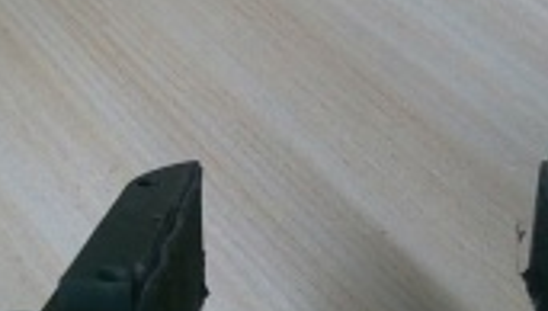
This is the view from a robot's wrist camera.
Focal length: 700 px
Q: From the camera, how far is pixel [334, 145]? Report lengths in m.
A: 0.153
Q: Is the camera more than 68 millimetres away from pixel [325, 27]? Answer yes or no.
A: Yes.
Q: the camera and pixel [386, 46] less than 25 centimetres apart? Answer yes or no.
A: Yes.
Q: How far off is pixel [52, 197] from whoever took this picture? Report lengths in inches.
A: 6.7
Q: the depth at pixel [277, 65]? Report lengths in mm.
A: 163
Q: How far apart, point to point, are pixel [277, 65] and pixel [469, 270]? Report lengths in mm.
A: 64
